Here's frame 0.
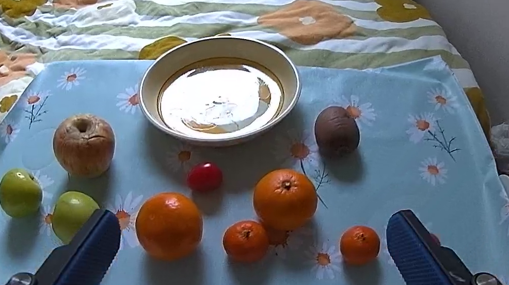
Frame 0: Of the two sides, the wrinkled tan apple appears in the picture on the left.
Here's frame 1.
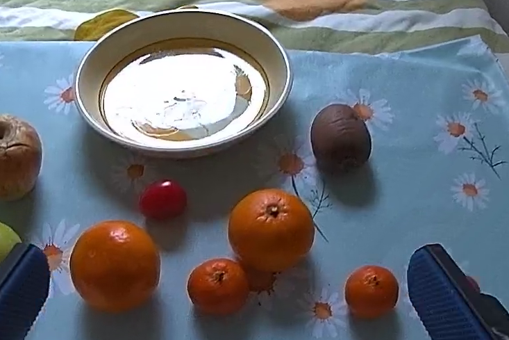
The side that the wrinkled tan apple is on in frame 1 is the left.
